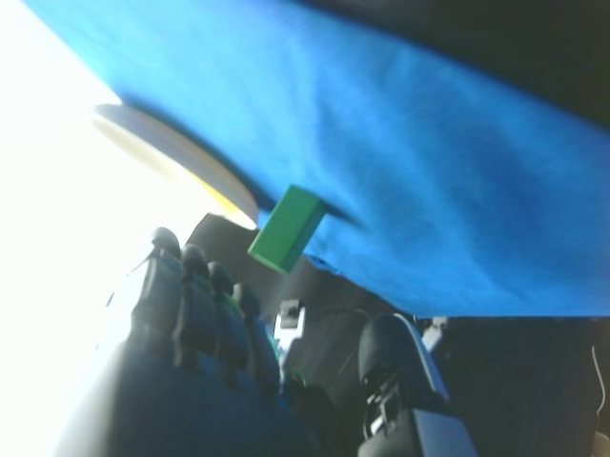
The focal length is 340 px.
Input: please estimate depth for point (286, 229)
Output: 200 mm
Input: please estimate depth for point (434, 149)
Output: 94 mm
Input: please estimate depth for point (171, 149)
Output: 218 mm
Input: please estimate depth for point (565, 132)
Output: 66 mm
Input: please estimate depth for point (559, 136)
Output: 68 mm
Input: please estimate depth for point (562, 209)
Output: 88 mm
